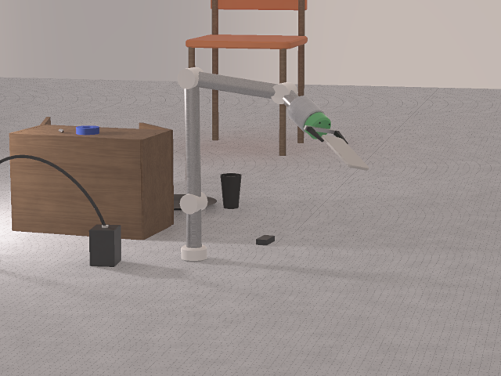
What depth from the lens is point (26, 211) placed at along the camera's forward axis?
13.242ft

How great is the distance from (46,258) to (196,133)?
1.748ft

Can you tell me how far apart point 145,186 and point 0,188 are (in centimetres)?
103.7

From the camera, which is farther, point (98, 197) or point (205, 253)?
point (98, 197)

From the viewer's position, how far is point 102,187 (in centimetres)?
394.5

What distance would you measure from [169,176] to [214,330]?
3.828ft

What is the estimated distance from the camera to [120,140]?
3.904 meters

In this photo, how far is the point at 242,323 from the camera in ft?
10.041

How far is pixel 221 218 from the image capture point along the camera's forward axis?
426.0 cm

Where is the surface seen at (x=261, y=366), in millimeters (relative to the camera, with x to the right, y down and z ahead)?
(23, 357, 2738)

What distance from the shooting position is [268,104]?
7.402 m

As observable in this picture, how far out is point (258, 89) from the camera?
3594 mm

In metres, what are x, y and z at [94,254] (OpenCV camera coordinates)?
(-0.410, 0.176, 3.600)

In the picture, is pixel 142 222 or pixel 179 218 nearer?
pixel 142 222

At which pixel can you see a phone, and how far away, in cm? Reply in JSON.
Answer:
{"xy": [345, 153], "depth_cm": 341.3}

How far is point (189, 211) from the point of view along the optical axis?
11.947 feet

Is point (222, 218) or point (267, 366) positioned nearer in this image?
point (267, 366)

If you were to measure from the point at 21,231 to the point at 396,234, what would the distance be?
1.104 m
